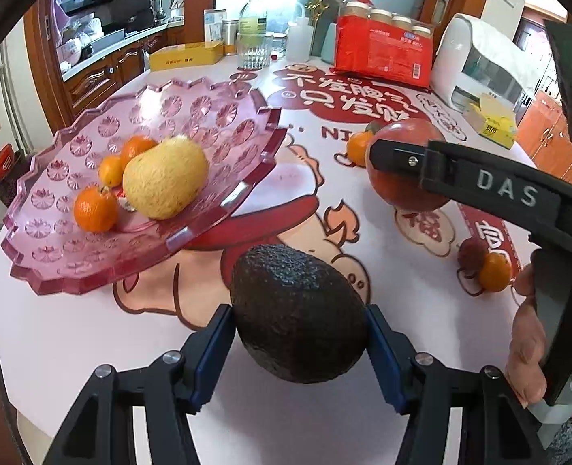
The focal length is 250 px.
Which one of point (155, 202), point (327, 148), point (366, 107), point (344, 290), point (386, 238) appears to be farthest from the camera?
point (366, 107)

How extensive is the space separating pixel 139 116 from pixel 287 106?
21.8cm

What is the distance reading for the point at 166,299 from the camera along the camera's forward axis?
16.5cm

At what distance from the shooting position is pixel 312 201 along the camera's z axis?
0.234 m

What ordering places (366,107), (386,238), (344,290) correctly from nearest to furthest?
(344,290) < (386,238) < (366,107)

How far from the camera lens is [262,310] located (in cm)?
9.1

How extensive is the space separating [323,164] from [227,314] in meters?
0.211

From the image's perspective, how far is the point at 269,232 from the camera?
0.208m

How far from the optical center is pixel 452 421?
0.386 feet

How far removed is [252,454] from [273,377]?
0.187 ft

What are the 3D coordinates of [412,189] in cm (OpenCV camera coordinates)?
(7.4, -2.6, 13.2)

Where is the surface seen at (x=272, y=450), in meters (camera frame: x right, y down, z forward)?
(-0.010, 0.135, 0.111)

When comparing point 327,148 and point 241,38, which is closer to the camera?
point 327,148

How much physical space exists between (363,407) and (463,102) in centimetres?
71.9

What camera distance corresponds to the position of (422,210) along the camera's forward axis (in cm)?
14.5

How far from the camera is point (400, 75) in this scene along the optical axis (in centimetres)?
48.3

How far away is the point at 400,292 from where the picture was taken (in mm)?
185

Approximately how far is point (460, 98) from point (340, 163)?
1.720ft

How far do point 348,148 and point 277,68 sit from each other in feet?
1.208

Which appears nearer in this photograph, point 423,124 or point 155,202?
point 423,124

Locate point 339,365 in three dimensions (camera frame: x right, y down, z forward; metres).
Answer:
(0.021, 0.052, 0.087)

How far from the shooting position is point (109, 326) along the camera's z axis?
5.71 inches

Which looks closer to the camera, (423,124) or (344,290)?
(344,290)
